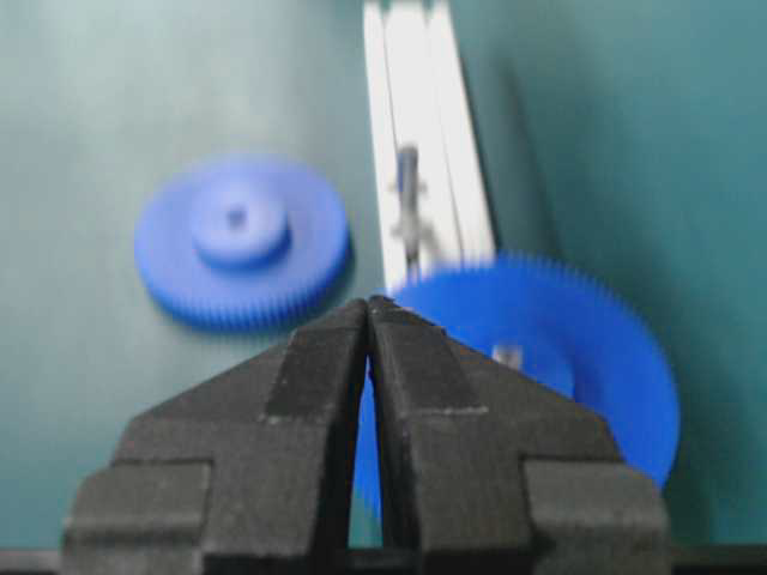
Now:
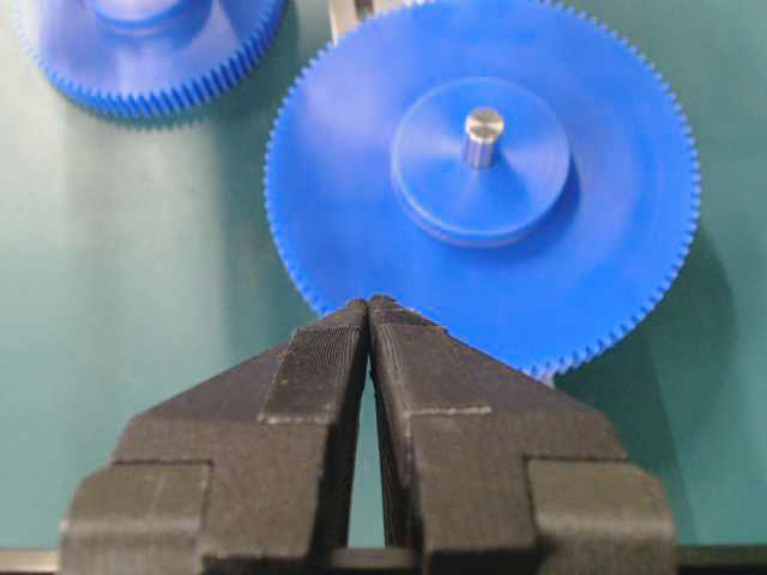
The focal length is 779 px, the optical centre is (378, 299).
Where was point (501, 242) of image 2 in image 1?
hidden
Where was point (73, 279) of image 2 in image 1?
hidden
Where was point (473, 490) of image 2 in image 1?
on the gripper
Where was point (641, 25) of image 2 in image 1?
[630, 280]
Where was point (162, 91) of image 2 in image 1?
[243, 308]
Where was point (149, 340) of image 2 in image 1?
hidden
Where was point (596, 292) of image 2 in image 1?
hidden
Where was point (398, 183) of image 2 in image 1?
hidden
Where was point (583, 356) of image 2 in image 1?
hidden
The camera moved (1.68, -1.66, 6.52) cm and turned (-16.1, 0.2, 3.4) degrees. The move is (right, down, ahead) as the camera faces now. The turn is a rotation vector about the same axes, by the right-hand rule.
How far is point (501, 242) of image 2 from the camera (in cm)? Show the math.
In image 1: hidden, so can't triangulate
Depth: about 25.9 cm
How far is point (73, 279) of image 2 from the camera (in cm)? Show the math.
In image 1: hidden, so can't triangulate
Depth: about 32.4 cm
